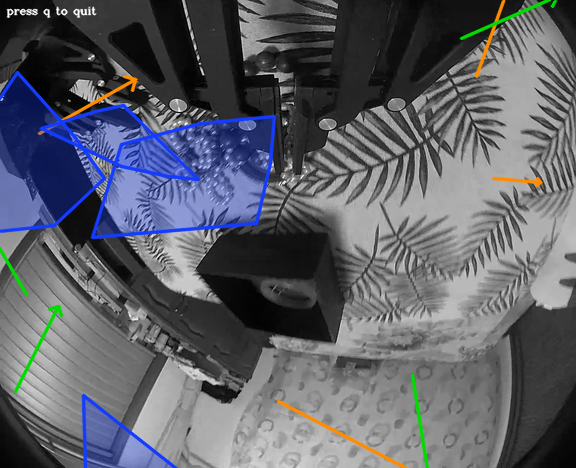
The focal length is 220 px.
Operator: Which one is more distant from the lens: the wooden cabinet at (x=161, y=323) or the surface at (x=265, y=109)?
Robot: the wooden cabinet at (x=161, y=323)
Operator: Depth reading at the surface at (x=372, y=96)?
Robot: 6.8 cm
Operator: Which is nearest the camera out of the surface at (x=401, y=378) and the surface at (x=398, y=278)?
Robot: the surface at (x=398, y=278)
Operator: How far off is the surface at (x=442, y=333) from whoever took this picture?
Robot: 72.5 cm
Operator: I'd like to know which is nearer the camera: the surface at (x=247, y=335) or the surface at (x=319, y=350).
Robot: the surface at (x=319, y=350)
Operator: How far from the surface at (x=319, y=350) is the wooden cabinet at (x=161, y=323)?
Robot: 108.7 cm
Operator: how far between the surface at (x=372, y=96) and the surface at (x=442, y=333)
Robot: 107.6 cm
